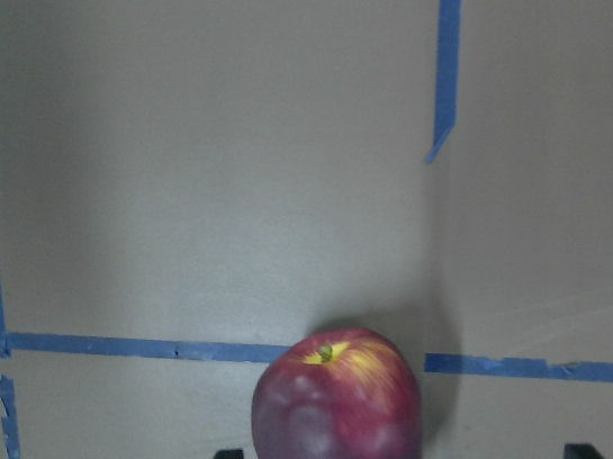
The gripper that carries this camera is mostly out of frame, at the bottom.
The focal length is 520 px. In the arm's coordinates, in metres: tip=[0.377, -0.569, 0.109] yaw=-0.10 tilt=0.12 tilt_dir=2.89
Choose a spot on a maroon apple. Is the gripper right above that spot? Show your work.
Maroon apple: at (335, 404)
Going straight down, the gripper lands at: (407, 395)
Gap right in the picture ≈ -0.029 m
Gap up in the picture ≈ -0.001 m
Picture right, in the arm's axes = (cos(yaw), sin(yaw)) = (cos(-0.10), sin(-0.10)) = (0.995, -0.100)
Picture up, in the arm's axes = (-sin(yaw), cos(yaw)) = (0.100, 0.995)
Move = gap right × picture right + gap up × picture up = -0.029 × (0.995, -0.100) + (-0.001) × (0.100, 0.995) = (-0.029, 0.002) m
Target = tip + move = (0.377, -0.569) + (-0.029, 0.002) = (0.348, -0.567) m
Distance to move = √((-0.029)² + 0.002²) = 0.029 m
Lined up (within 0.02 m)? 0.029 ≥ 0.02, so no
